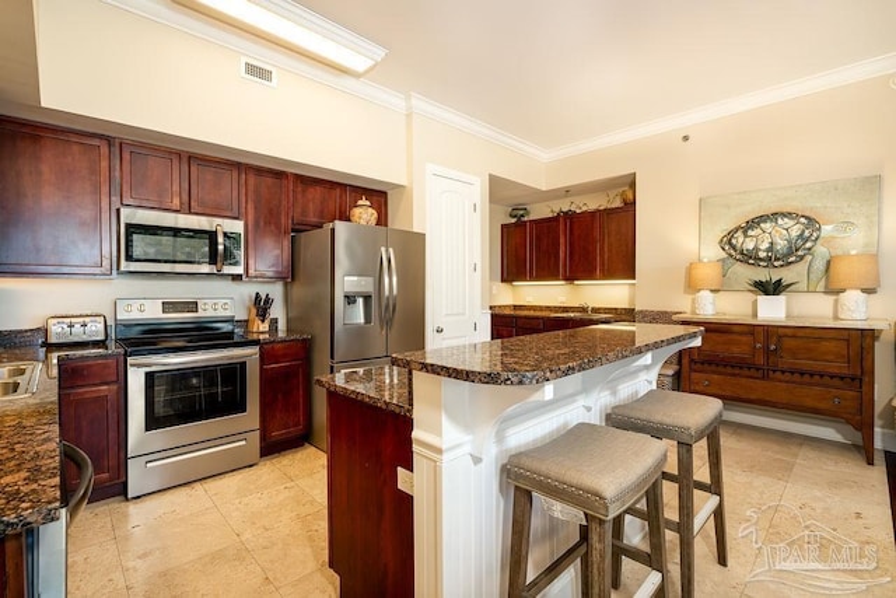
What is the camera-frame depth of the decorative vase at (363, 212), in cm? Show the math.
Edges: (363, 196), (363, 224)
Physical span parallel to the image plane ≈ 25.2 cm
Span in pixels = 224 - 196 = 28 px
Focal length ≈ 410 px
Depth = focal length · physical span / span in pixels = 410 · 25.2 / 28 = 369.0 cm
